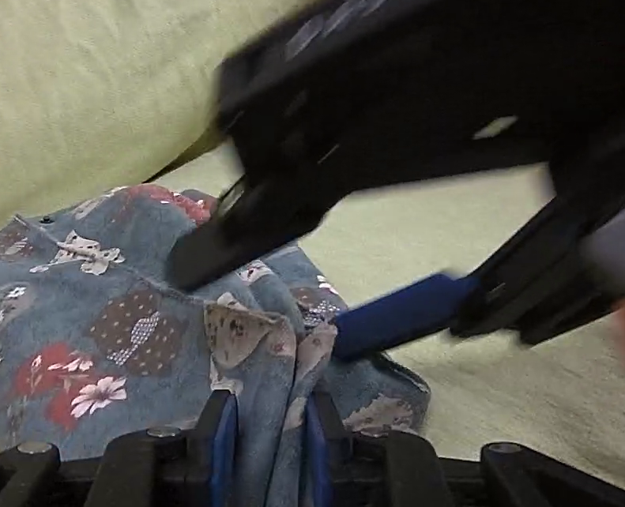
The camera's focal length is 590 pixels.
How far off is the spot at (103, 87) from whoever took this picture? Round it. about 20 in
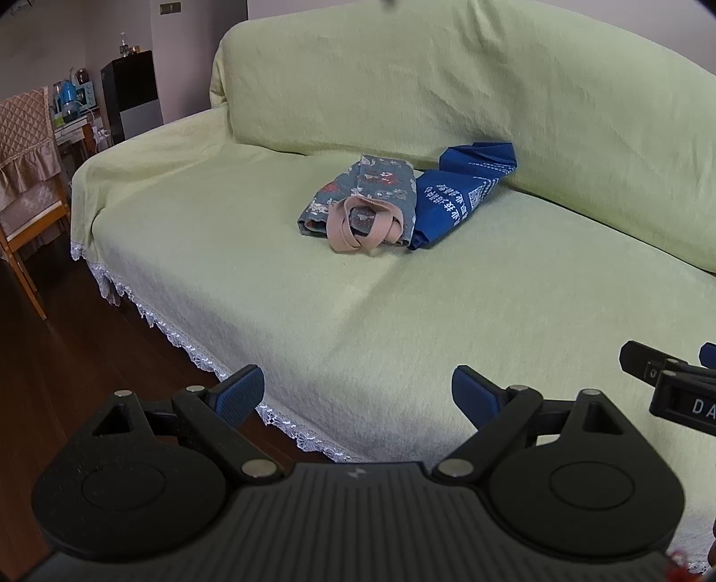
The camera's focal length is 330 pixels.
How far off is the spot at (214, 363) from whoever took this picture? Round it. about 22 in
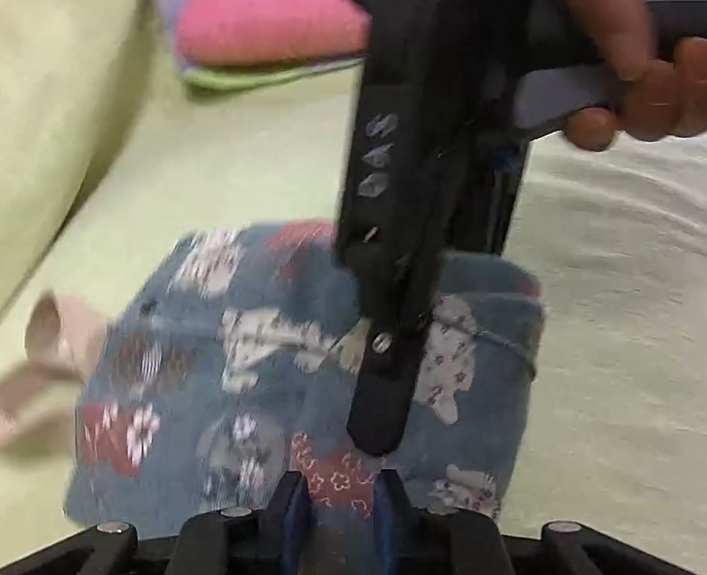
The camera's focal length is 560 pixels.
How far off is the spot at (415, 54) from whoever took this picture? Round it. about 5 in
